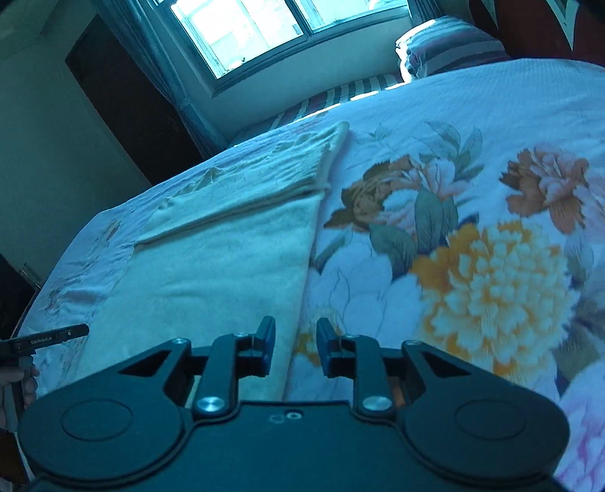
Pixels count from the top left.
Query: Depth estimate for pixel 120,291, please. Tell me briefly.
Result: Its depth is about 37.8 cm.
Query: Let me know the depth of the spot at 226,265. Tell me briefly.
Result: Roughly 27.7 cm from the viewpoint.
Query: How far off is the bedspread at 472,189 from the spot at 226,265? Tell me briefly.
Result: ~23.7 cm
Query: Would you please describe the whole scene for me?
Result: This is a bedroom seen at a tilt, with a large bed covered in a floral spread and a pale, partly folded cloth lying on top. Behind the bed are a bright window with a curtain, a striped cushion on a striped surface, and a dark door-like panel in the wall. A black two-jawed gripper fills the bottom of the view, and a hand holding a dark device shows at the left edge.
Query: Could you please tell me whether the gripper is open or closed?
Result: The gripper is open, with a gap between its two jaws.
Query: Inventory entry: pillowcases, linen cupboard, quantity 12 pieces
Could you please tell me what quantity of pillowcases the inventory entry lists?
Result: 12 pieces
